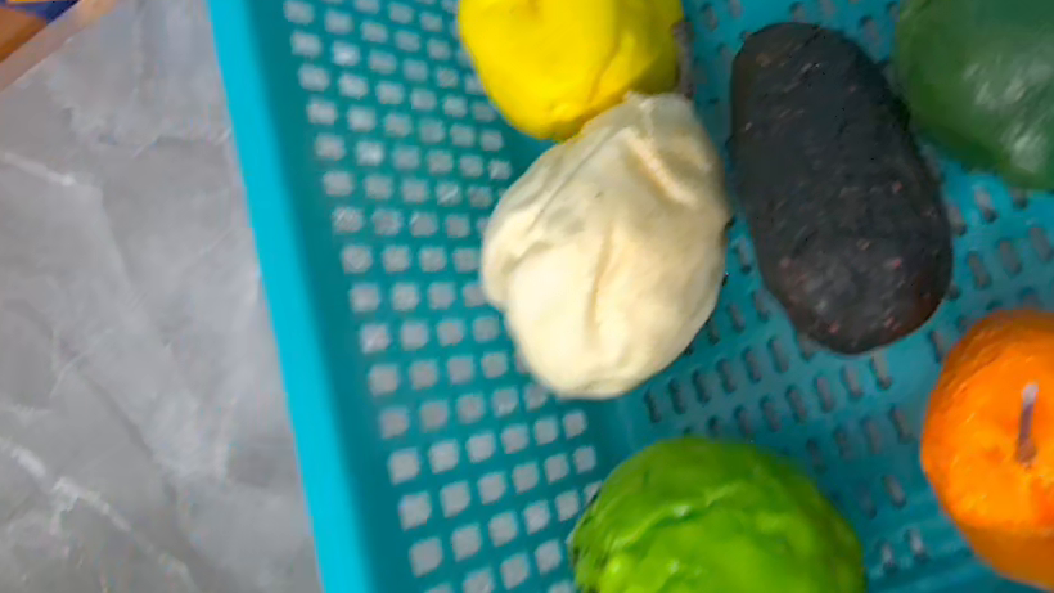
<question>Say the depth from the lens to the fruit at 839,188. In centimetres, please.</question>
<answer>21.7 centimetres.</answer>
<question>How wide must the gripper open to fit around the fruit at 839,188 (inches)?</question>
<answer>1.9 inches.</answer>
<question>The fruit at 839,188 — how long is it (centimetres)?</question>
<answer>8.6 centimetres.</answer>
